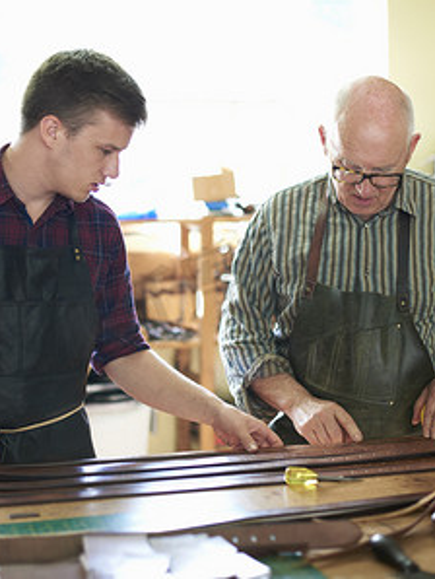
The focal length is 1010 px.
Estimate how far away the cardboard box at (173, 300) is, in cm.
496.1
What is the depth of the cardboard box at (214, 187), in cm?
482.8
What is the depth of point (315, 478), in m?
2.123
